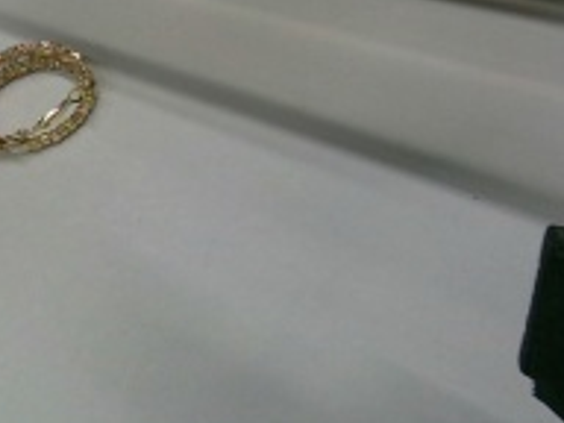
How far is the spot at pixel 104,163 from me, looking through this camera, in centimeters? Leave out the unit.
17.4
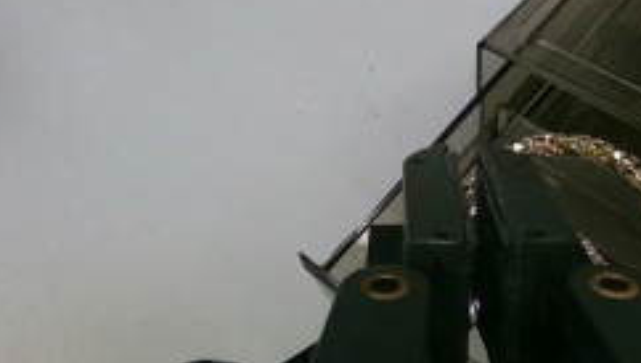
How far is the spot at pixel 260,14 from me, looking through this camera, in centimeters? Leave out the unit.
31.8
